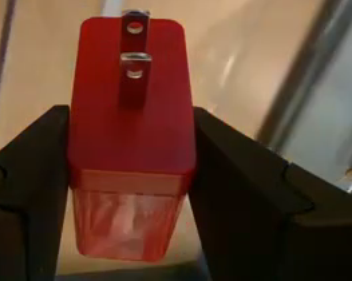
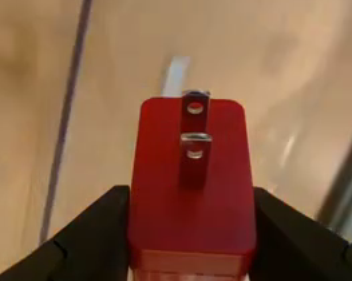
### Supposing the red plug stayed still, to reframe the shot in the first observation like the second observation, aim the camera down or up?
up

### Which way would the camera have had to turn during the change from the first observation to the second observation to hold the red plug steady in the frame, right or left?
right

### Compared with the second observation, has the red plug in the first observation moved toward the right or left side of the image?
left

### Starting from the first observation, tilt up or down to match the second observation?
up

